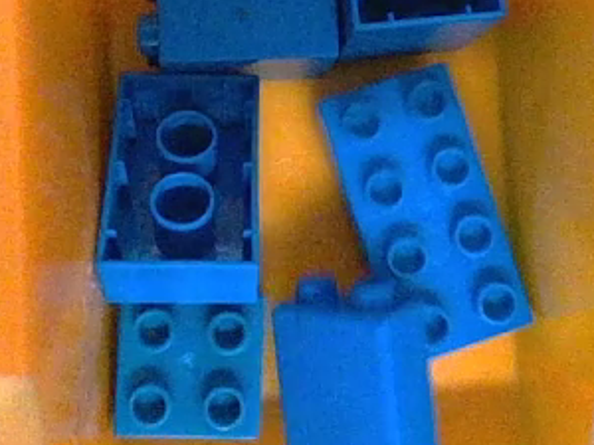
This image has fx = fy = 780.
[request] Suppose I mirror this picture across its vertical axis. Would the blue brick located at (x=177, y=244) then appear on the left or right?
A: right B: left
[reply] A
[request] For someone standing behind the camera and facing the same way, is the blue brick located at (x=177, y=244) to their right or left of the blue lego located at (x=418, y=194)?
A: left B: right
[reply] A
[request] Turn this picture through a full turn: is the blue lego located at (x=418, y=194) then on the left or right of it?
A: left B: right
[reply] B
